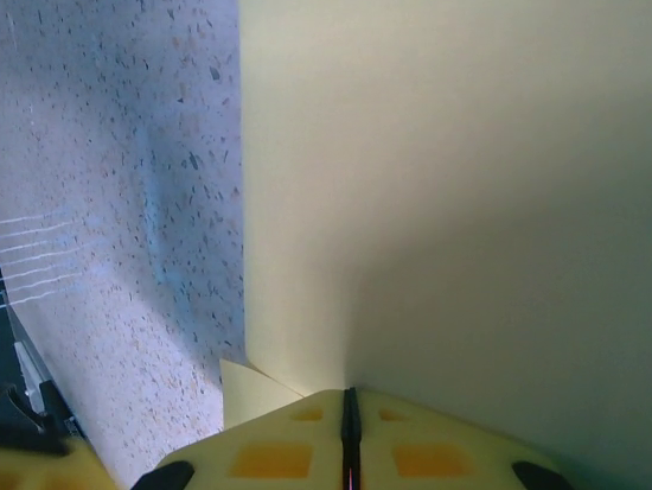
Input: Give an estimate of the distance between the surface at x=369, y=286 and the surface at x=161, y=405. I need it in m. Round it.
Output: ~0.16 metres
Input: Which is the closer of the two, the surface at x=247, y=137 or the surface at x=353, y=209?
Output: the surface at x=353, y=209
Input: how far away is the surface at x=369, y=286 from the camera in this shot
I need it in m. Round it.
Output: ~0.08 metres
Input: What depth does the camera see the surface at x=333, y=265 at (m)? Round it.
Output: ~0.09 metres
